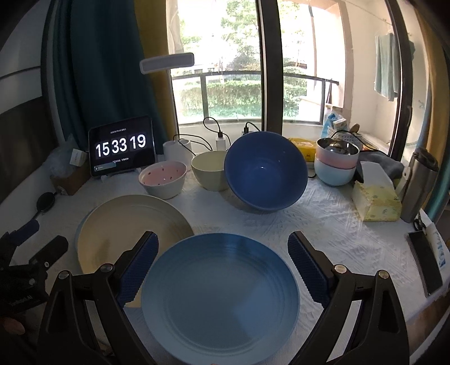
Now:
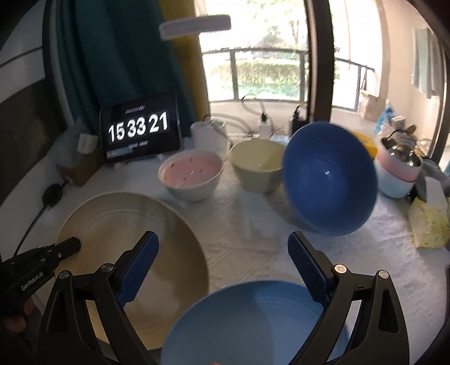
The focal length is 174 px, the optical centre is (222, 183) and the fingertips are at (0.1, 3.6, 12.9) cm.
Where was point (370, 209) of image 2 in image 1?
[301, 190]
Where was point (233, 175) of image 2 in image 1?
[195, 180]
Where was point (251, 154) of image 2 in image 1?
[207, 161]
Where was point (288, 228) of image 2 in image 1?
[237, 212]
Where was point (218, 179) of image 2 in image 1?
[183, 181]
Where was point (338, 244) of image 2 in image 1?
[279, 220]
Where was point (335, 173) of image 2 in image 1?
[273, 169]
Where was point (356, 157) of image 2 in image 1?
[289, 155]
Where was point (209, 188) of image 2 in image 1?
[176, 188]
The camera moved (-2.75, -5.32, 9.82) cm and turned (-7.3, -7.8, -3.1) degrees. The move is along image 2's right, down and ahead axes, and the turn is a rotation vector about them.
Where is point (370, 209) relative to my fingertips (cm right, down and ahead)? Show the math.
Match in image 1: (301, 190)
Lens distortion: too large to triangulate
Depth by eye ≈ 18.7 cm
Right of the camera ≈ 22.1 cm
Down from the camera ≈ 3.9 cm
Offset = (right, down, depth) - fingertips = (22.1, 3.9, 18.7) - (0.1, 3.6, 12.9) = (22.0, 0.3, 5.8) cm
Would the fingertips close on that exact spot? no
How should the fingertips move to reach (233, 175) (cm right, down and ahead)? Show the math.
Match in image 1: (195, 180)
Lens distortion: small
Without the rotation = (195, 180) rotated by (7.3, 7.8, 3.1) degrees = (220, 157)
Shift in y = 157 - 175 = -18 px
Pixels from centre = 157 - 183 = -26 px
Depth = (focal length × move down - pixels from centre × move ahead) / shift = (174 × (-5.32) - (-26) × 9.82) / (-18) = (-925.68 - (-255.32)) / (-18) = -670.36 / (-18) = 37.2 cm
Right of the camera ≈ 2.2 cm
Down from the camera ≈ -1.7 cm
Offset = (right, down, depth) - fingertips = (2.2, -1.7, 37.2) - (0.1, 3.6, 12.9) = (2.1, -5.3, 24.3) cm
Would the fingertips close on that exact spot? no
